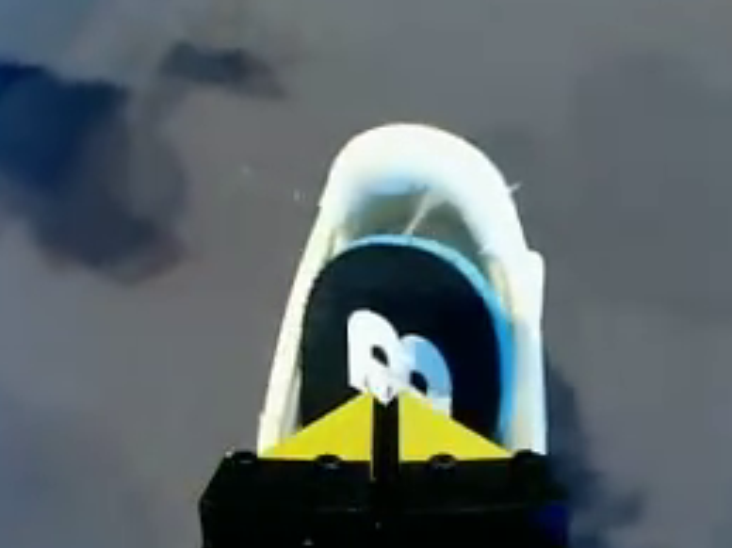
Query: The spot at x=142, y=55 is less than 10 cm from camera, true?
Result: nope
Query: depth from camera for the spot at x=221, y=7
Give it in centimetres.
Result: 29.2 cm, roughly.
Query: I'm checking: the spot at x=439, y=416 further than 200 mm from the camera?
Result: nope
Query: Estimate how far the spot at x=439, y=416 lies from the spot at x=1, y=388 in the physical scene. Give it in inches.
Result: Roughly 10.1 in in a straight line.
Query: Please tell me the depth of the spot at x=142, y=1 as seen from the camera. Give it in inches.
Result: Roughly 11.8 in.
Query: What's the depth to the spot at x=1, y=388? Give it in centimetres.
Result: Estimated at 26.1 cm.
